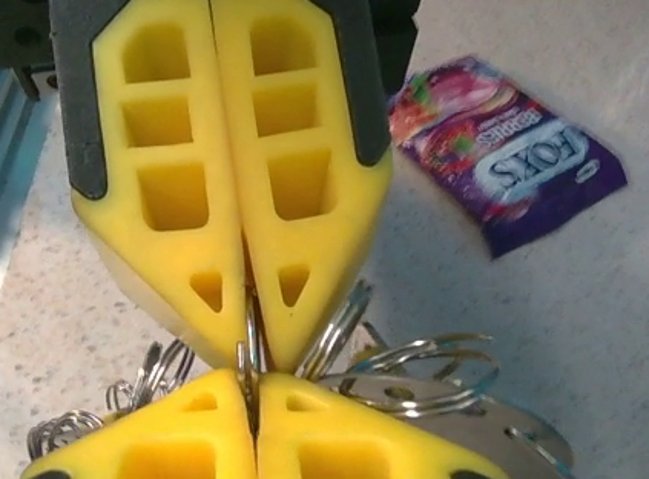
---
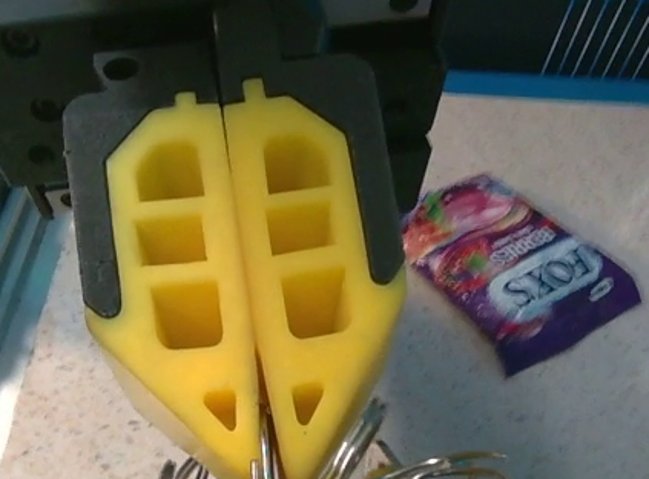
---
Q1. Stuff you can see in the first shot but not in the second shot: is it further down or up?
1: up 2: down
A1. 2

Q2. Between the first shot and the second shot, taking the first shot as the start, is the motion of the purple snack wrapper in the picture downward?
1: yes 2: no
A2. 1

